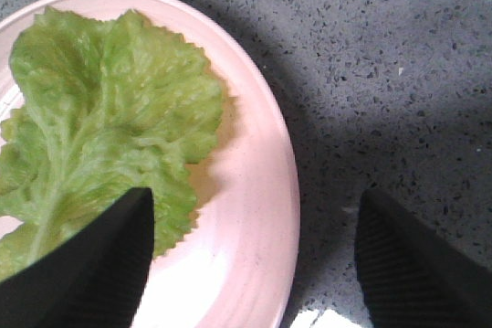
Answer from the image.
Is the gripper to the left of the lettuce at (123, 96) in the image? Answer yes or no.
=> no
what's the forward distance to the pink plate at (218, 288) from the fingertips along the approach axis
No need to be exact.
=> 5 cm
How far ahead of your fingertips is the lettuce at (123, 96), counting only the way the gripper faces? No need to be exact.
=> 9 cm
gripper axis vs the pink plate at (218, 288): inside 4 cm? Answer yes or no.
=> no
